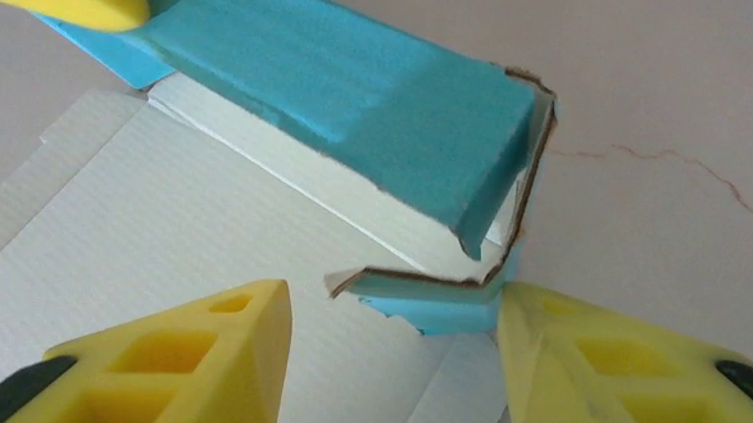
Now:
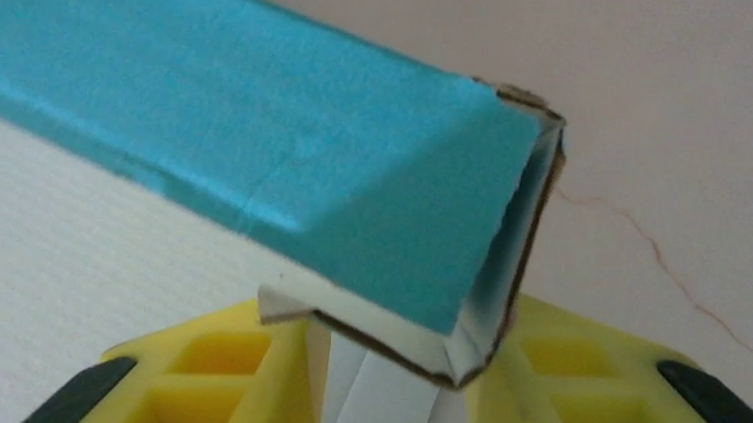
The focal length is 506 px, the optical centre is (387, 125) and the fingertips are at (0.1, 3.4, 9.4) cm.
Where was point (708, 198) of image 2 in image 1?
out of view
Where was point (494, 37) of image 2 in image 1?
[547, 28]
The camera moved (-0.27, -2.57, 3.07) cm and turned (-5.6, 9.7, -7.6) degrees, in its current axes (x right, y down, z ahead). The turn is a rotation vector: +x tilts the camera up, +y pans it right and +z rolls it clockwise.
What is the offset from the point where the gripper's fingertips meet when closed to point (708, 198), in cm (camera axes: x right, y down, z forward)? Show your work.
Match in image 1: out of view, so can't triangulate
Estimated depth ≈ 19.7 cm
Right of the camera ≈ 12.7 cm
Down from the camera ≈ 2.9 cm
Offset = (right, down, depth) − fingertips = (12.7, 2.9, 19.7) − (0.1, 3.4, 9.4) = (12.6, -0.5, 10.3) cm
Is that point where the fingertips would close? no
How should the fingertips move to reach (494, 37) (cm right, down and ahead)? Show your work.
Match in image 1: (547, 28)
Lens distortion: small
Corrected for the turn = (547, 28) rotated by (5.6, -9.7, 7.6) degrees = (474, -3)
Disparity in y = -3 − 37 = -40 px
Pixels from centre = -3 − 125 = -128 px
Depth = (focal length × move down − pixels from centre × move ahead) / disparity = (506 × (-2.57) − (-128) × 3.07) / (-40) = (-1300.42 − (-392.96)) / (-40) = -907.46 / (-40) = 22.7 cm
Right of the camera = (x − centre x) × depth / focal length = (494 − 387) × 22.7 / 506 = 4.8 cm
Down from the camera = (y − centre y) × depth / focal length = (37 − 125) × 22.7 / 506 = -3.9 cm
Offset = (right, down, depth) − fingertips = (4.8, -3.9, 22.7) − (0.1, 3.4, 9.4) = (4.7, -7.3, 13.3) cm
Is that point where the fingertips would close? no
